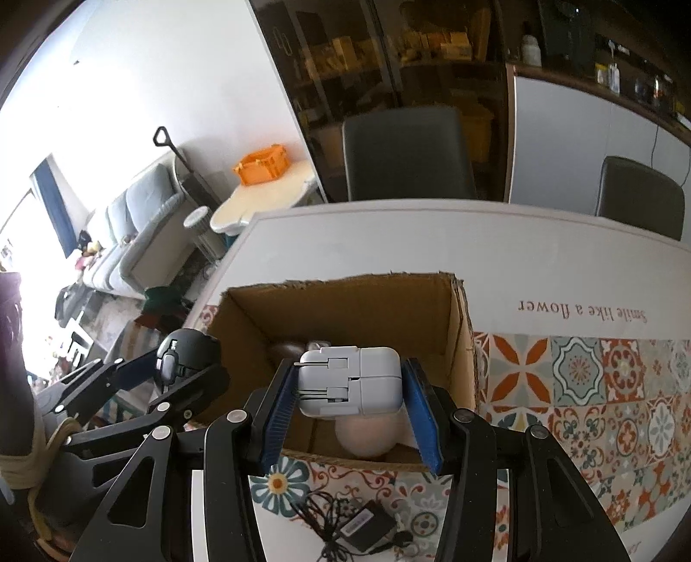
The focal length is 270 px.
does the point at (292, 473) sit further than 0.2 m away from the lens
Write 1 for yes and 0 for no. 1
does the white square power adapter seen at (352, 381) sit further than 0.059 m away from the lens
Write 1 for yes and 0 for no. 1
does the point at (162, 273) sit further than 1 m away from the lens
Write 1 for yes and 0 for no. 1
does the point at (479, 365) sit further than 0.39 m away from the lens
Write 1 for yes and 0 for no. 0
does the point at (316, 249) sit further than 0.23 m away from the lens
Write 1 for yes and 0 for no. 1
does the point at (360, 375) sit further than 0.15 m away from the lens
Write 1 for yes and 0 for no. 0
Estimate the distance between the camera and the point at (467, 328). 0.174 m.
